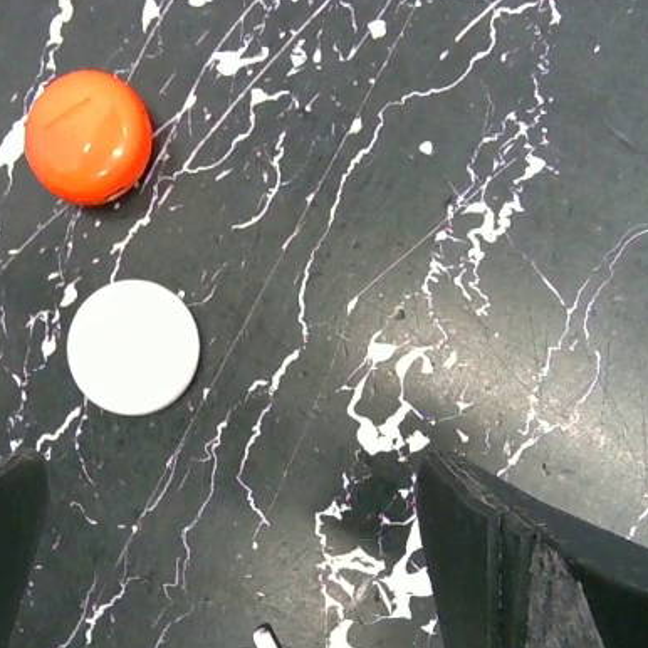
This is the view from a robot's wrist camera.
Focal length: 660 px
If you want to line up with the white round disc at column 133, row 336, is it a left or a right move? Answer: Left, as far as I can tell.
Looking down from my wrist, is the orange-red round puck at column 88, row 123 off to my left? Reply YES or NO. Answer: YES
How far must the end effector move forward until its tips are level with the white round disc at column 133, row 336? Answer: 8.6 cm.
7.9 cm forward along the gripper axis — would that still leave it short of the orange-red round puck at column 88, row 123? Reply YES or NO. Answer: YES
